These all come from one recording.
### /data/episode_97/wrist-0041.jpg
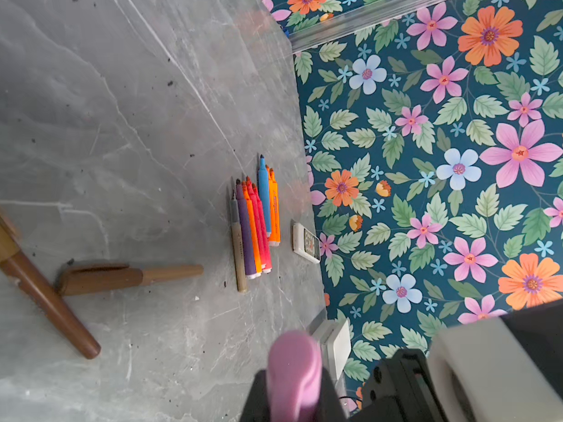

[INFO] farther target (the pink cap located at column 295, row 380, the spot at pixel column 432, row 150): the spot at pixel column 432, row 150
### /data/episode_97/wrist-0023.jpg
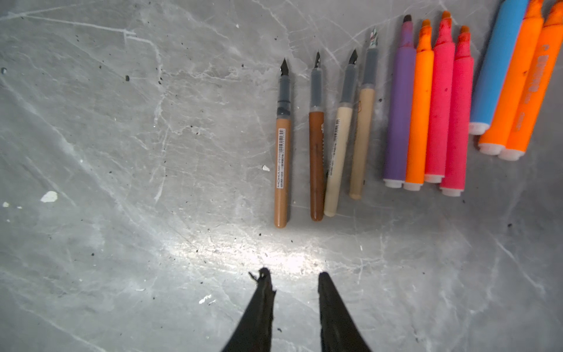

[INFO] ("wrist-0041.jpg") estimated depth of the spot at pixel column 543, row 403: 2.9 inches
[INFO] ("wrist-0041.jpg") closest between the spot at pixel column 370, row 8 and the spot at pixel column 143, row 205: the spot at pixel column 143, row 205
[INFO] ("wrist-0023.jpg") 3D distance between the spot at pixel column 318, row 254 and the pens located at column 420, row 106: 5.2 inches
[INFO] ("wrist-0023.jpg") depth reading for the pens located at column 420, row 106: 5.8 inches
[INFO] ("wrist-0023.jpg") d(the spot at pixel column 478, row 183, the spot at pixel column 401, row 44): 4.9 inches
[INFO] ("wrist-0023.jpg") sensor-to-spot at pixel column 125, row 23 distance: 6.1 inches
